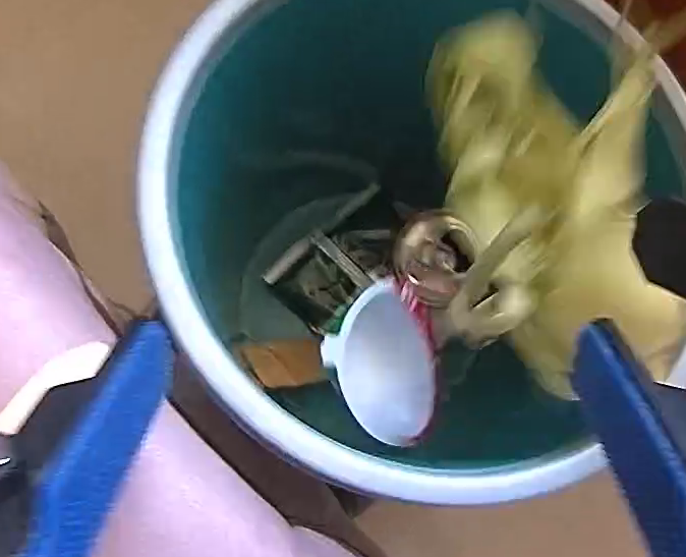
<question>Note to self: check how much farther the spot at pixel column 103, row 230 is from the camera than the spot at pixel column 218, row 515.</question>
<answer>48.6 centimeters</answer>
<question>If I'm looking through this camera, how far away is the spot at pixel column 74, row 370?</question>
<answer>13.9 centimeters</answer>
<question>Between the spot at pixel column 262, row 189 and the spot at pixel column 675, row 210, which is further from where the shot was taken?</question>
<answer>the spot at pixel column 262, row 189</answer>
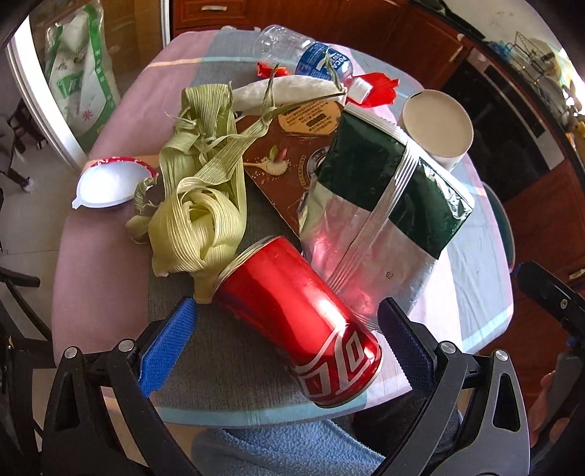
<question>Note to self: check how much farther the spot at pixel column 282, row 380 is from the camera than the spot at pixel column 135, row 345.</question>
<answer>8.8 centimeters</answer>
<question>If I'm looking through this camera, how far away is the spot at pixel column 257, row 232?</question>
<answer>19.6 centimeters</answer>
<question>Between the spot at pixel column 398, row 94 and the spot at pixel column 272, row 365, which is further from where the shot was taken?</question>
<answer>the spot at pixel column 398, row 94</answer>
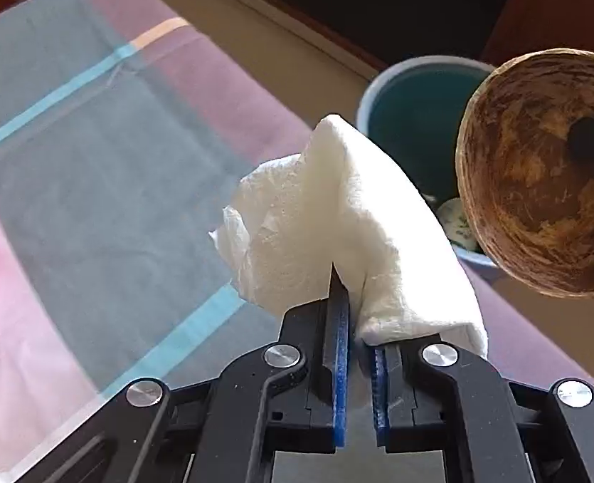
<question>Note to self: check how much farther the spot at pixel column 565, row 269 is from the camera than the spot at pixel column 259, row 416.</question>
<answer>8.9 centimeters</answer>
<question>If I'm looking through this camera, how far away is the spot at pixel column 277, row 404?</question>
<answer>7.7 centimeters</answer>
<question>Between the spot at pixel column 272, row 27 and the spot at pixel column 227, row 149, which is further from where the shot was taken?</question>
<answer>the spot at pixel column 272, row 27</answer>
